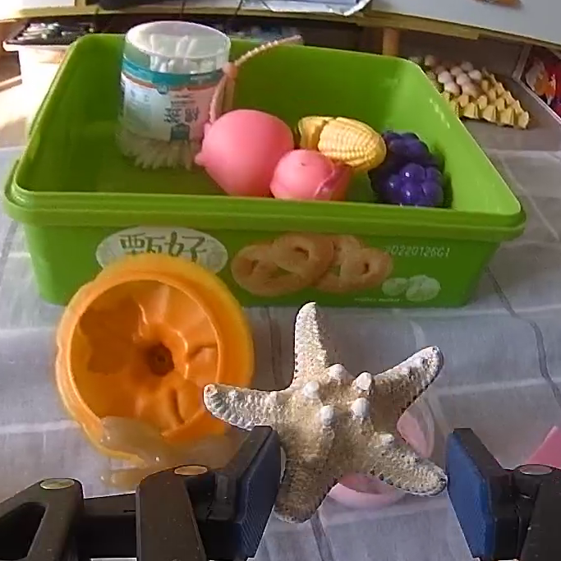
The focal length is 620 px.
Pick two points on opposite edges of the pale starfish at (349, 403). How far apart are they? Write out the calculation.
Real span ≈ 5.6 cm
Opposite edges: (235, 426), (429, 388)
Apparent span = √((429 − 235)² + (426 − 388)²) = 198 px
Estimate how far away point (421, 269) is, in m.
0.31
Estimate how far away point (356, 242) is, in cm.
28.9
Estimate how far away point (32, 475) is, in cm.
21.3
